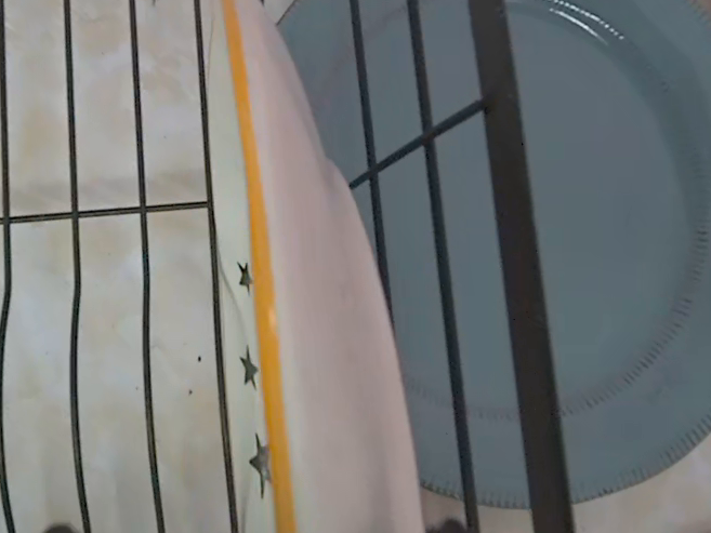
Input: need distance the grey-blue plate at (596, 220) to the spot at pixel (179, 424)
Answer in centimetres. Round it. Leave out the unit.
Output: 19
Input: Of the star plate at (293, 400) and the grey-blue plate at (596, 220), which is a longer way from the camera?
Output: grey-blue plate
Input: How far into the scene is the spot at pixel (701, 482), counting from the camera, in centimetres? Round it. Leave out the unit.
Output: 33
